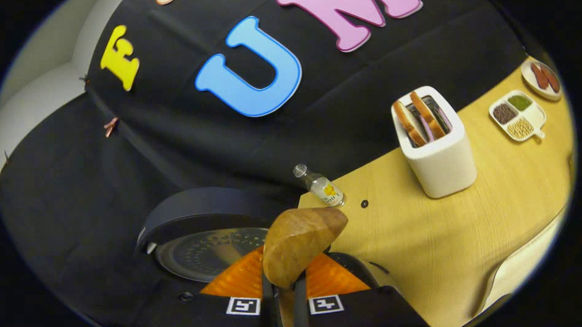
**Find which of the white chopstick holder at pixel (435, 150) and pixel (324, 125) lies farther from the camera. Reply in plain English.**
Of the white chopstick holder at pixel (435, 150) and pixel (324, 125), the one farther from the camera is pixel (324, 125).

**Find which of pixel (248, 156) and pixel (444, 165) lies farther from the camera. Reply in plain English.**
Of pixel (248, 156) and pixel (444, 165), the one farther from the camera is pixel (248, 156).

**Find which of pixel (287, 127) and pixel (428, 173) lies farther from the camera. Reply in plain English.**
Of pixel (287, 127) and pixel (428, 173), the one farther from the camera is pixel (287, 127).

**Find which of pixel (318, 81) and pixel (322, 171) lies farther from the camera. Reply in plain English.**
Of pixel (318, 81) and pixel (322, 171), the one farther from the camera is pixel (322, 171).

**Compute the norm of the vector from pixel (444, 165) to the white chopstick holder at pixel (435, 150). A rough figure will do. Reply in plain English.**
The actual distance between pixel (444, 165) and the white chopstick holder at pixel (435, 150) is close to 43 millimetres.

**Taking depth into account, what's the distance between pixel (248, 156) and pixel (324, 125)? A rough figure will do. Reply in plain English.**
Straight-line distance, pixel (248, 156) to pixel (324, 125): 294 millimetres.

